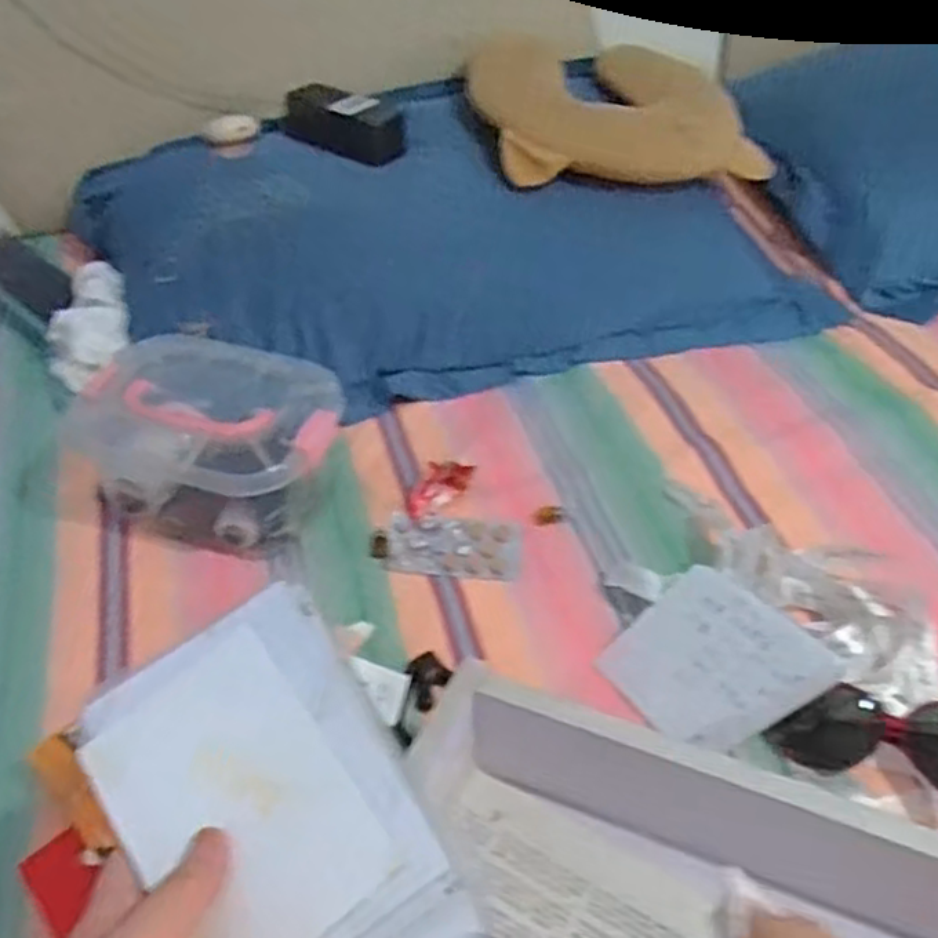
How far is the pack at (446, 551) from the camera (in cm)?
76.8
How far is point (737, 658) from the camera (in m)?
0.641
